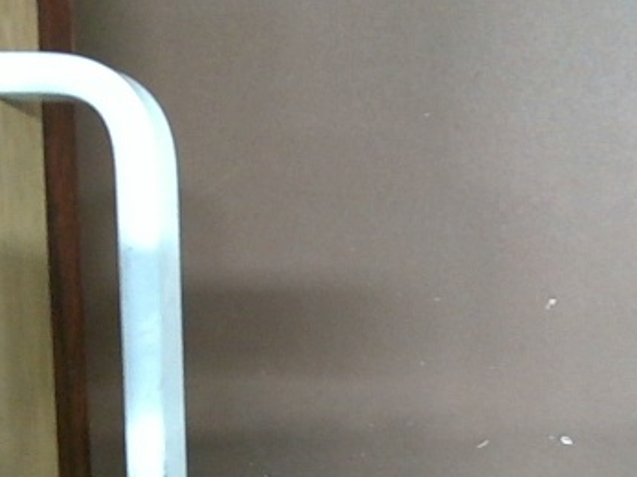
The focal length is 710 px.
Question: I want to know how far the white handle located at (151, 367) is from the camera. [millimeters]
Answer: 135 millimeters.

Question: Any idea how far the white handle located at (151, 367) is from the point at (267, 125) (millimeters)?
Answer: ~165 millimeters

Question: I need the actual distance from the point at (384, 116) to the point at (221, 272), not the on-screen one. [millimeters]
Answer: The distance is about 90 millimeters.

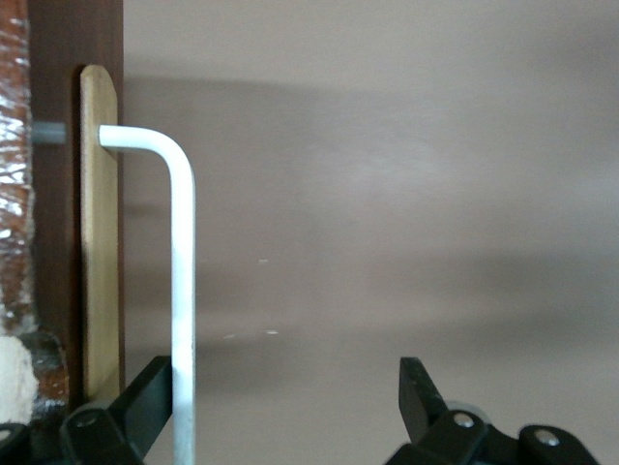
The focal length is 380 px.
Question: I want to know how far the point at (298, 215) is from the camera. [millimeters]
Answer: 289 millimeters.

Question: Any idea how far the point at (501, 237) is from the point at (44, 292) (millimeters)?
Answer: ~313 millimeters

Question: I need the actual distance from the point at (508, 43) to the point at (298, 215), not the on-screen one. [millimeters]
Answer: The distance is about 225 millimeters.

